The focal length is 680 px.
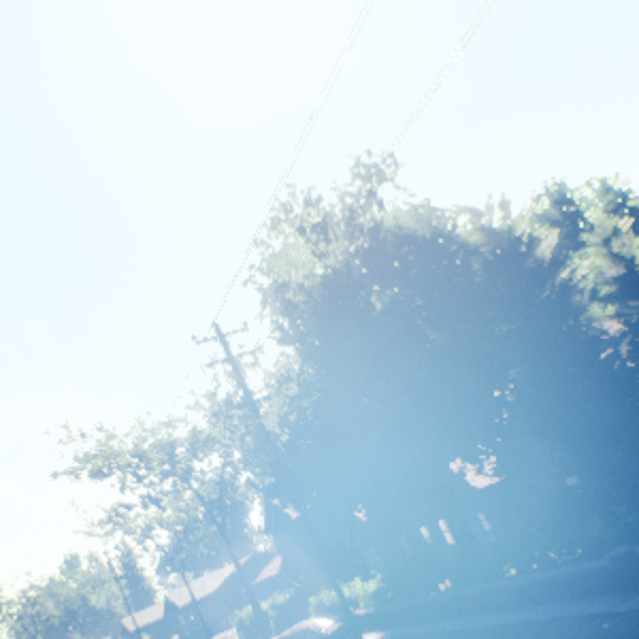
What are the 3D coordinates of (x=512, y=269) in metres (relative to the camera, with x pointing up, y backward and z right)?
(1.16, -20.17, 5.26)

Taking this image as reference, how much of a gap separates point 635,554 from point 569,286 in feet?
23.0

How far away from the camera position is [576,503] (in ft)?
59.7

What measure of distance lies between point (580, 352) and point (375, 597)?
41.5 ft

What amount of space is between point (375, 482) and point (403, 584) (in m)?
4.19

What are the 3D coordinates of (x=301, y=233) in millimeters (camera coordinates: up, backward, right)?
(2288, -20589, -619)

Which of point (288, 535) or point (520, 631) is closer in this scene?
point (520, 631)

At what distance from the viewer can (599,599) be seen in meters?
15.3

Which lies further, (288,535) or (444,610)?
(288,535)

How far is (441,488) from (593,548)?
8.67 m

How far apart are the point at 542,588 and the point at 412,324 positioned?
877 cm

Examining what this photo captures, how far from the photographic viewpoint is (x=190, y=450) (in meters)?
44.7

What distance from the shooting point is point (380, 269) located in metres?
21.3

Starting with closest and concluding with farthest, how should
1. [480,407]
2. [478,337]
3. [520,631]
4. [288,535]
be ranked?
[520,631] < [480,407] < [478,337] < [288,535]

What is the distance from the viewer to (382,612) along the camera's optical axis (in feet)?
80.5

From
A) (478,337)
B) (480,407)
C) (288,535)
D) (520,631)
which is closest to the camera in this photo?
(520,631)

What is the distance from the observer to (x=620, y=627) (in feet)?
41.1

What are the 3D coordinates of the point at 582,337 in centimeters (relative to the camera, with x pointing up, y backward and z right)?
(-71, -1975, 714)

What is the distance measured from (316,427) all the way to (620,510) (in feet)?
28.6

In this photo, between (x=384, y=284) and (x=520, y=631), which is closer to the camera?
(x=520, y=631)

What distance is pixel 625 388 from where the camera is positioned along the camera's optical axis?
18.4 metres

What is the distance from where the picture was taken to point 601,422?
1796 centimetres

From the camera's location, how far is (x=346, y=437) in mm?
21542
